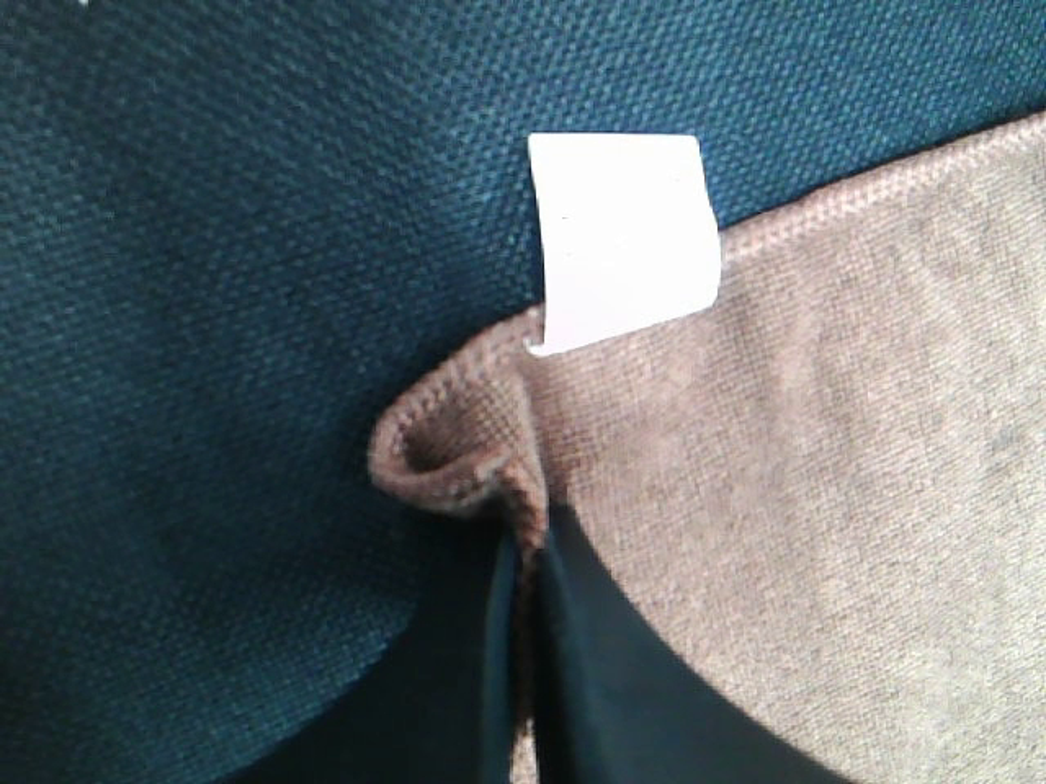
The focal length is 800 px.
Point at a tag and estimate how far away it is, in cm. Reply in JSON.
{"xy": [625, 240], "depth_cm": 11.6}
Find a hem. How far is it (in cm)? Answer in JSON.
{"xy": [460, 474], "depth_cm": 10.5}
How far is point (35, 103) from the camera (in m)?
0.09
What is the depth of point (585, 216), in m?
0.11
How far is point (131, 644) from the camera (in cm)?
10.6
